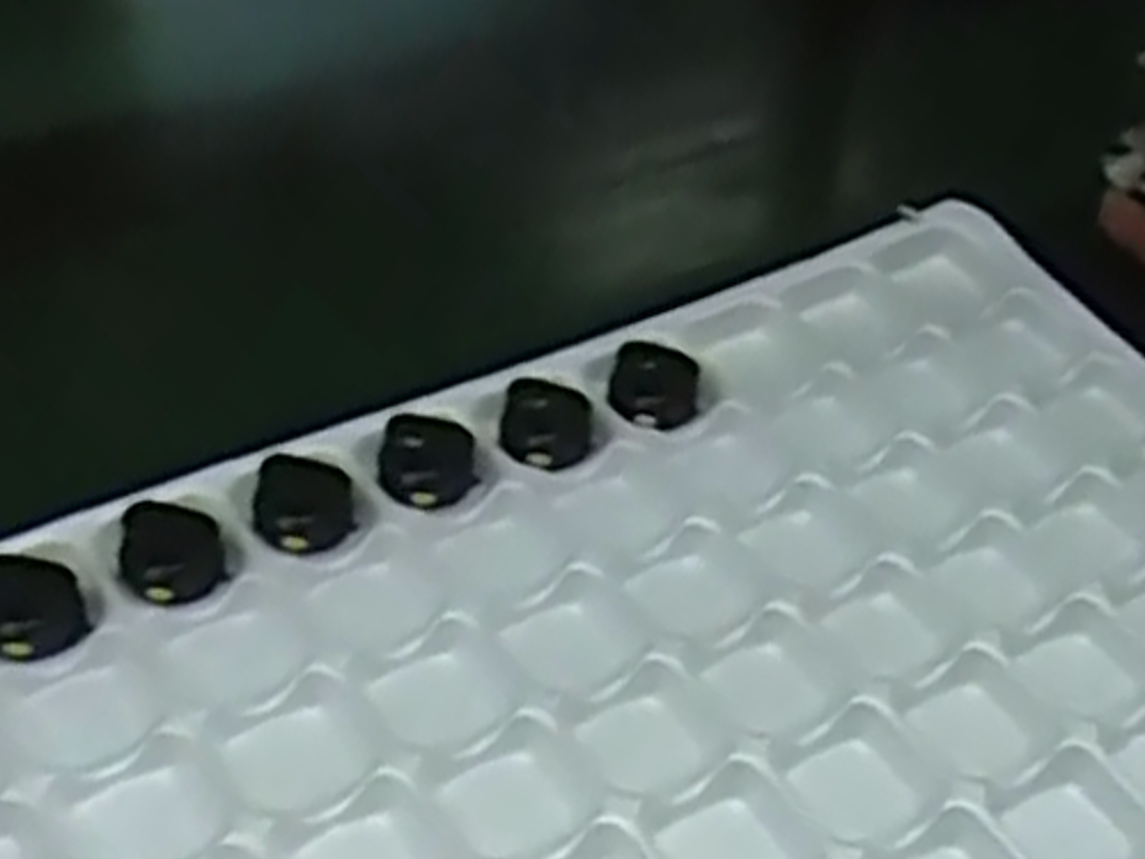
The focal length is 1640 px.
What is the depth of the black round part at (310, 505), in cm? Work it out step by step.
Endpoints: (251, 504), (355, 504)
Physical size ≈ 3.3 cm
Size in pixels = 355 − 251 = 104 px
Distance = focal length × physical size ÷ size in pixels = 1640 × 3.3 ÷ 104 = 52.0 cm
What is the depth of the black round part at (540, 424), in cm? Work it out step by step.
Endpoints: (499, 424), (593, 424)
Physical size ≈ 3.2 cm
Size in pixels = 593 − 499 = 94 px
Distance = focal length × physical size ÷ size in pixels = 1640 × 3.2 ÷ 94 = 55.8 cm
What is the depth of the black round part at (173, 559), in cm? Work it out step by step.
Endpoints: (118, 553), (226, 553)
Physical size ≈ 3.2 cm
Size in pixels = 226 − 118 = 108 px
Distance = focal length × physical size ÷ size in pixels = 1640 × 3.2 ÷ 108 = 48.6 cm
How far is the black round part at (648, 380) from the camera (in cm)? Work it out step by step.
Endpoints: (608, 385), (700, 385)
Physical size ≈ 3.2 cm
Size in pixels = 700 − 608 = 92 px
Distance = focal length × physical size ÷ size in pixels = 1640 × 3.2 ÷ 92 = 57.0 cm
